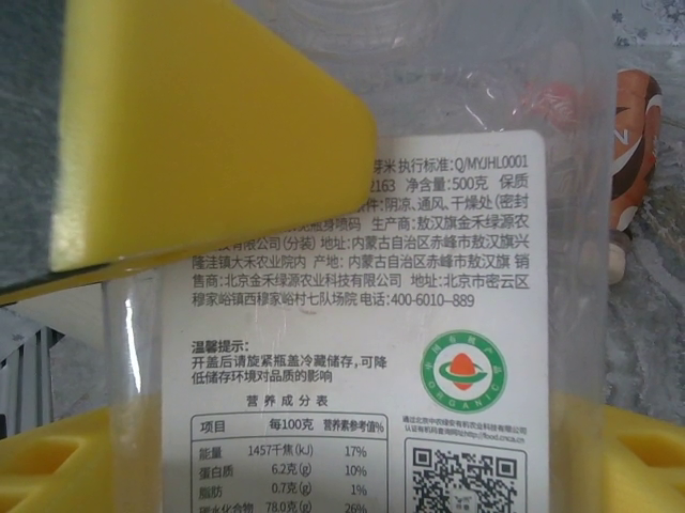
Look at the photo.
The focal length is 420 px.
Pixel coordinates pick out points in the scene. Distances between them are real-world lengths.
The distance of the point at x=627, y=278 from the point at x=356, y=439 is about 283 mm.
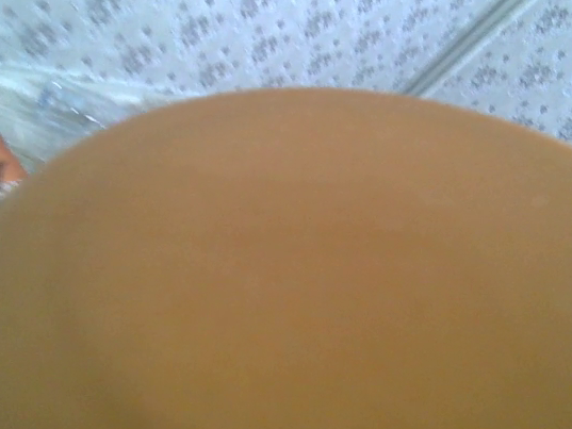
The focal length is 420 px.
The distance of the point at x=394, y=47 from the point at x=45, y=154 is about 583 mm.
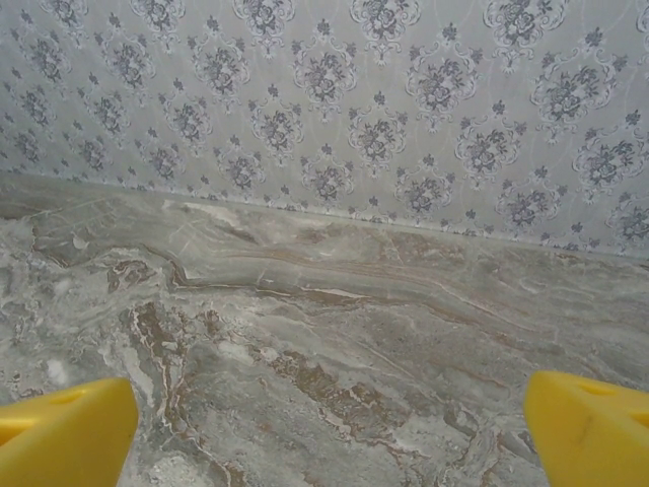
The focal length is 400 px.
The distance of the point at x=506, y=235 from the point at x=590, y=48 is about 212 mm.
